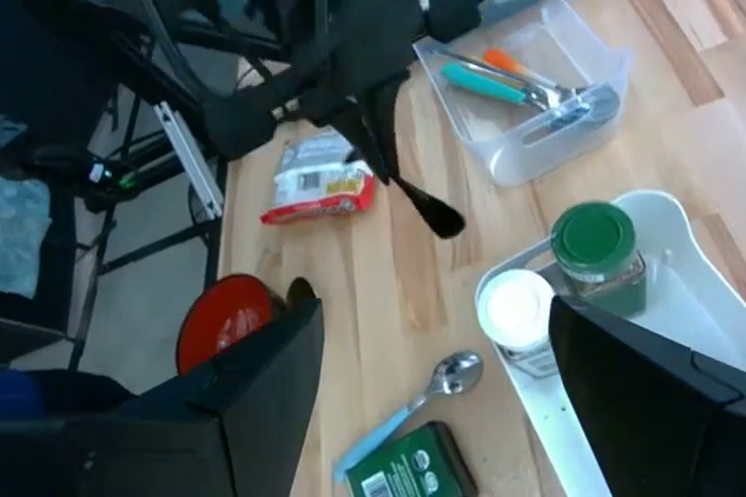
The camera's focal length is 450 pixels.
- the white tray at (699, 315) left or right of hand: Right.
- wrist-cam TCP alignment to the spoon at (456, 374): Right 3 cm / down 16 cm.
- distance, fingertips to the white-lidded jar at (518, 291): 15 cm.
- lateral move to align with the green-lidded jar at (597, 256): Right 9 cm.
- the spoon at (456, 374) along-axis offset from fingertips: 20 cm.
- remaining gripper advance to the green-lidded jar at (597, 256): 13 cm.
